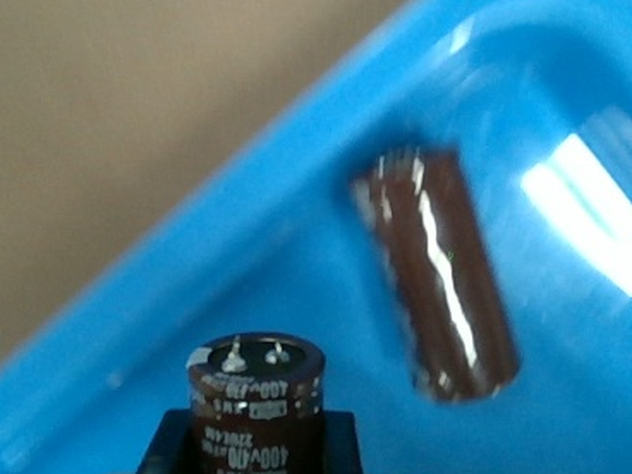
- Compute the depth of the spot at pixel column 88, row 443 in camera coordinates. Answer in a sentence.
- It's 20.1 centimetres away.
- The spot at pixel column 368, row 392 vs the spot at pixel column 407, row 16: how much deeper into the scene is the first? Answer in a sentence.
- The gap is 5.2 centimetres.
- I'm wondering how far the spot at pixel column 478, row 311 is from the spot at pixel column 85, row 461. Tell me briefly.
- Looks like 12.7 centimetres.
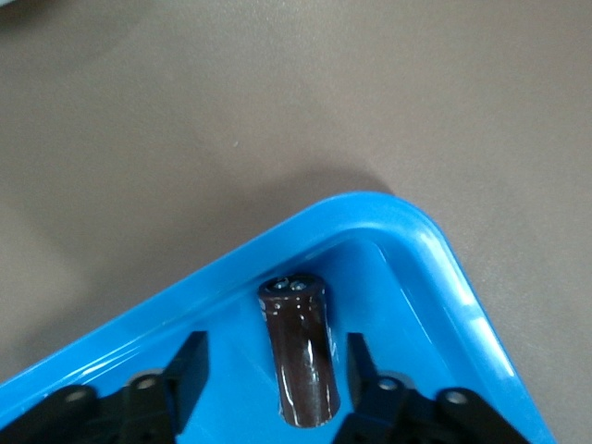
- Compute the depth of the spot at pixel column 312, row 358 in camera coordinates. Answer in a sentence.
- It's 14.7 centimetres away.
- I'm wondering how far the spot at pixel column 486, row 50 is from the spot at pixel column 459, row 142. Tell me briefly.
- Looks like 3.8 centimetres.
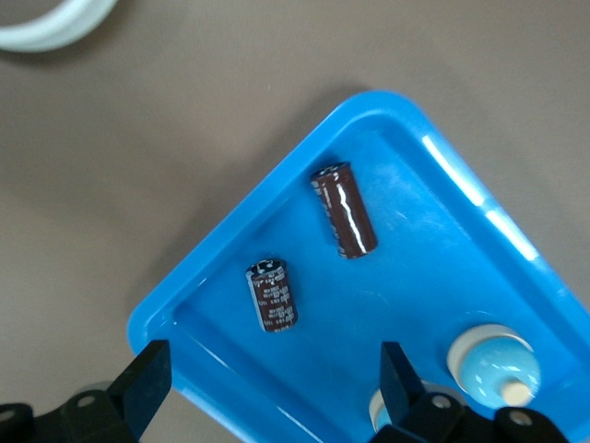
- Compute the depth of the spot at pixel column 500, row 366 in camera coordinates. Answer in a sentence.
- It's 25.8 centimetres away.
- I'm wondering how far the spot at pixel column 17, row 221 is from the spot at pixel column 500, row 366. Tell me briefly.
- Looks like 37.1 centimetres.
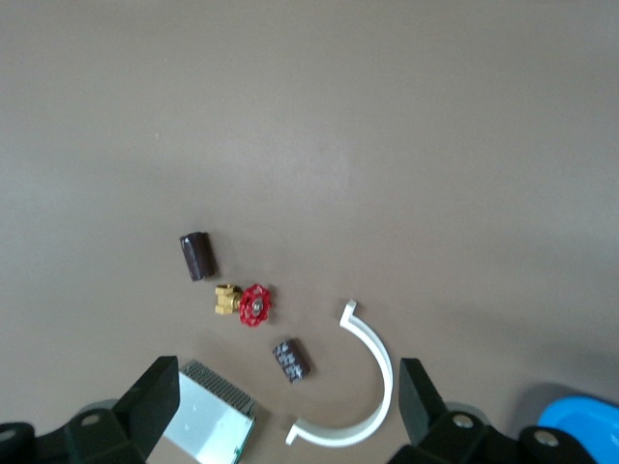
- Compute the depth of the spot at pixel column 515, row 30 in camera coordinates. Answer in a sentence.
- It's 37.2 centimetres away.
- I'm wondering how far the spot at pixel column 257, row 136 is from the spot at pixel column 92, row 73. Tell me briefly.
- Looks like 28.1 centimetres.
